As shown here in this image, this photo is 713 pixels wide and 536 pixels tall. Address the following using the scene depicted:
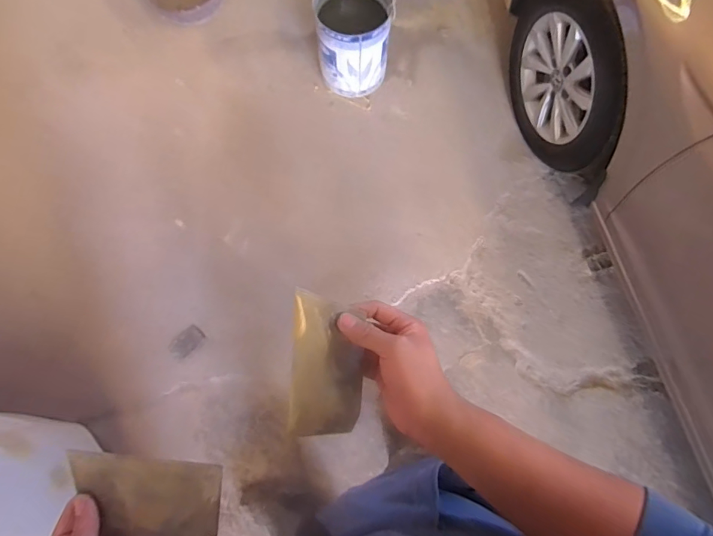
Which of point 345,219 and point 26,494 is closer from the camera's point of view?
point 26,494

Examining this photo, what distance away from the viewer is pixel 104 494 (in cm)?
42.7

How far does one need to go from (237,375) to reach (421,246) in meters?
0.792

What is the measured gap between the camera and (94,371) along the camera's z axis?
1.596 metres

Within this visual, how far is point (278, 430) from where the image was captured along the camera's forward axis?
1.530m

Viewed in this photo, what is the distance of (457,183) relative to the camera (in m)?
1.654

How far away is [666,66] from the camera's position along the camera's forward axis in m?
0.987

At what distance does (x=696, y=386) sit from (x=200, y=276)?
161.2 centimetres

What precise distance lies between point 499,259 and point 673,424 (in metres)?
0.738

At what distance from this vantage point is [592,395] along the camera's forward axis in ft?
5.107

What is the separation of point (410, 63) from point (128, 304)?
4.692 ft

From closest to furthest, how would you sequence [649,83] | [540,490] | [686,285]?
[540,490]
[649,83]
[686,285]

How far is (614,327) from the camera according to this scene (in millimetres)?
1564

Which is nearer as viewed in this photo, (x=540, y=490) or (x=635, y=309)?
(x=540, y=490)

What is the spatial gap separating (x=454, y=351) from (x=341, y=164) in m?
0.789

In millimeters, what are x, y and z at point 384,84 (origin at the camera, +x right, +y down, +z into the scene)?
(110, -727, 1716)

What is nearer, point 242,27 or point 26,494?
point 26,494

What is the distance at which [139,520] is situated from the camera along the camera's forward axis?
16.73 inches

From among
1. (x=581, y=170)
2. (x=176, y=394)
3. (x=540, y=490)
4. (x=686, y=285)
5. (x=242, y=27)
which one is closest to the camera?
(x=540, y=490)

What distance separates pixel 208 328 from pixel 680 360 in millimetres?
1525

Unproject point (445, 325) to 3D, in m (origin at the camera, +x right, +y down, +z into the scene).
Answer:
(0.313, 0.197, 1.565)

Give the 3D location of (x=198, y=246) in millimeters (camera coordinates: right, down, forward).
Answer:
(-573, -80, 1624)

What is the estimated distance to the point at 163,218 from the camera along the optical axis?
1.676m
